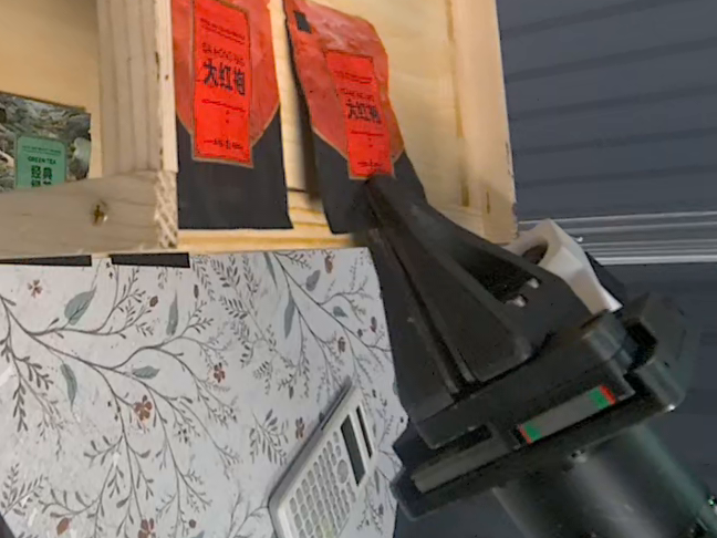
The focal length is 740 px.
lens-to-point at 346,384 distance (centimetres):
77.7
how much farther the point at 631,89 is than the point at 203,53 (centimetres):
57.6
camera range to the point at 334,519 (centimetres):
70.9
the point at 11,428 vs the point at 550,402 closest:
point at 550,402
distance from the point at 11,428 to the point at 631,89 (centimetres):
63.3
